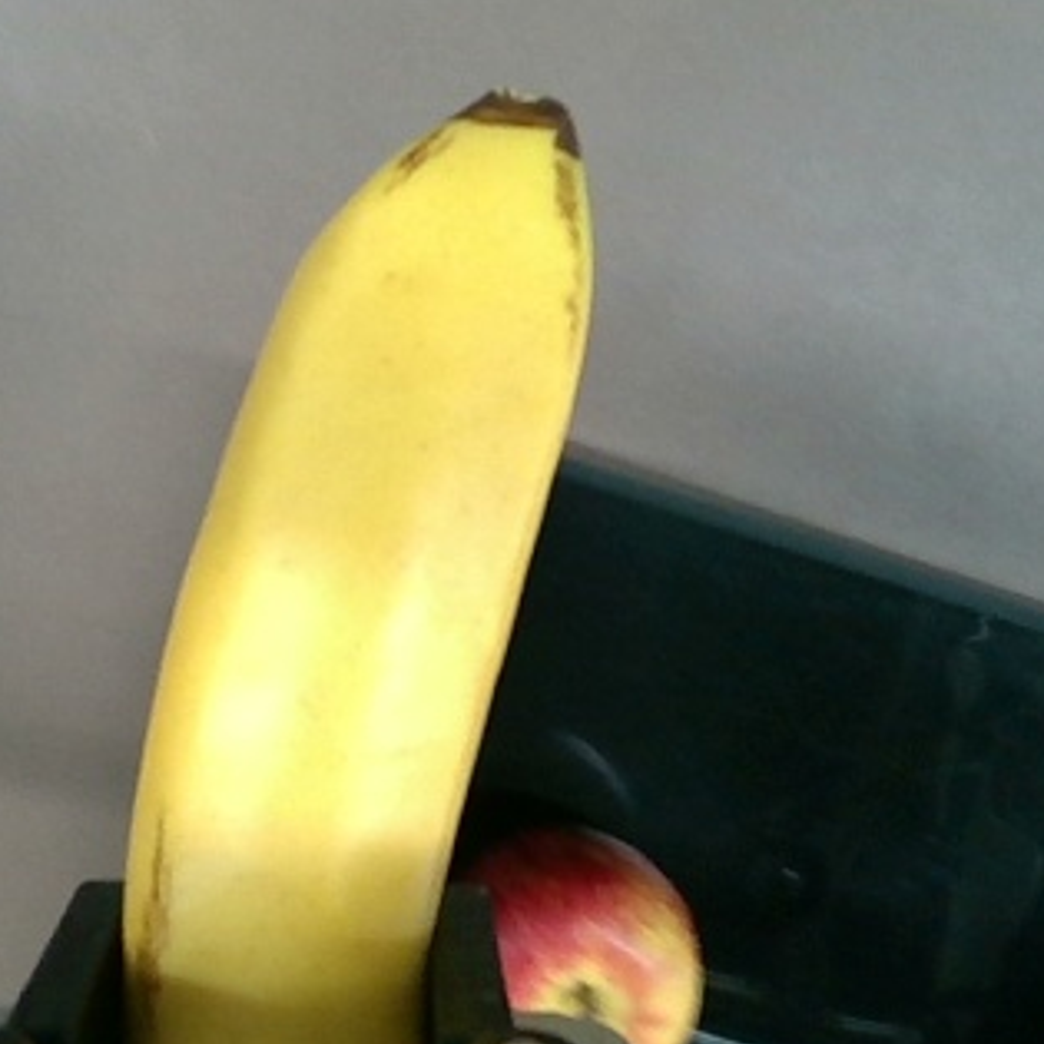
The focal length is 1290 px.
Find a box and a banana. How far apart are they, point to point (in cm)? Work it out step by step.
Box: pixel (1012, 800), depth ≈ 40.7 cm
Banana: pixel (349, 667), depth ≈ 13.5 cm
Gap in the image plane ≈ 22.2 cm
Depth gap = 40.7 - 13.5 = 27.2 cm
Total distance = √(gap in the image plane² + depth gap²) = √(22.2² + 27.2²) = 35.1 cm
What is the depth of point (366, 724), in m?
0.14
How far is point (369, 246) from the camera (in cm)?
13.8
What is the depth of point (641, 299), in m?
0.37
